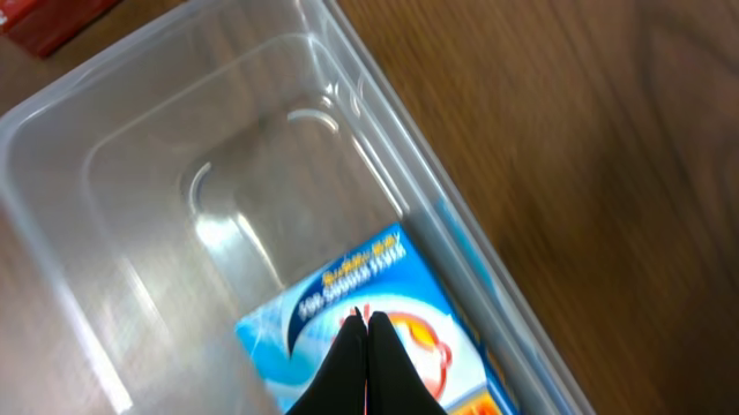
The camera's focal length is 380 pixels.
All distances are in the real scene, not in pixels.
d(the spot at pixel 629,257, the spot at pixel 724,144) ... 3 inches
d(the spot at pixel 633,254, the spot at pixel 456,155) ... 5 inches
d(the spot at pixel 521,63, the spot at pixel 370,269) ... 6 inches
